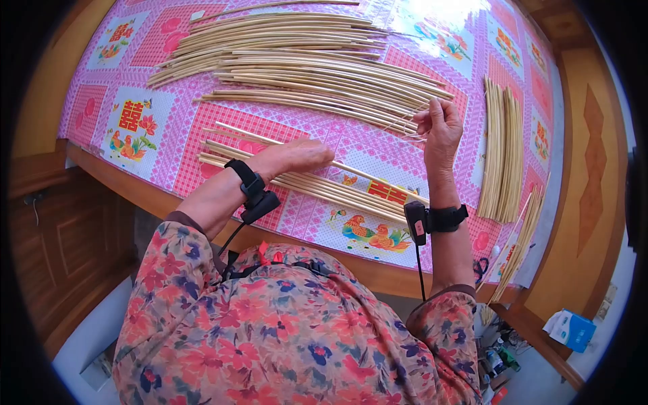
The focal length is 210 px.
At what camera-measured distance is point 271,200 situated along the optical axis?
0.340m

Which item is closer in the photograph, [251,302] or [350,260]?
[251,302]

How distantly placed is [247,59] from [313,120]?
0.221 metres

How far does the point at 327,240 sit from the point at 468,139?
0.504 meters

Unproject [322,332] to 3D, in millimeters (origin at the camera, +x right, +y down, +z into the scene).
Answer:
(-2, 129, 175)

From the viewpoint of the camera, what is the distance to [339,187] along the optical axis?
0.467 meters

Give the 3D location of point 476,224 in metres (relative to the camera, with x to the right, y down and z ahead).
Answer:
(0.502, 0.080, 0.547)

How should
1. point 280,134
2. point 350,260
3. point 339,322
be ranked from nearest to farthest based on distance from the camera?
point 339,322, point 280,134, point 350,260

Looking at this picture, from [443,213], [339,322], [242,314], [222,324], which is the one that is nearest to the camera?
[222,324]

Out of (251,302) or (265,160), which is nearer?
(251,302)

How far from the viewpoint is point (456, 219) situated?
0.884 feet

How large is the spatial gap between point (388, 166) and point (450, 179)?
0.212m

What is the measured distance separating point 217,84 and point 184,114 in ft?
0.369

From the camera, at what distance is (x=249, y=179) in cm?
29.1

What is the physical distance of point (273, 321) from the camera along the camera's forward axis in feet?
0.542

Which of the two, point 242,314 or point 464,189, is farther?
point 464,189

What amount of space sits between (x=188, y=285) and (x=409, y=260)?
53.5 cm

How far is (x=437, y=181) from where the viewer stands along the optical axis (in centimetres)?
28.4

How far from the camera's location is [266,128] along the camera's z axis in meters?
0.430

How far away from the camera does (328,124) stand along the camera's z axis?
1.458ft

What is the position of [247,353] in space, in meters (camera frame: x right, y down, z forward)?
(-0.063, 0.127, 0.128)

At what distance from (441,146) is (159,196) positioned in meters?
0.634

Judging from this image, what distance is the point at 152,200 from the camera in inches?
16.66
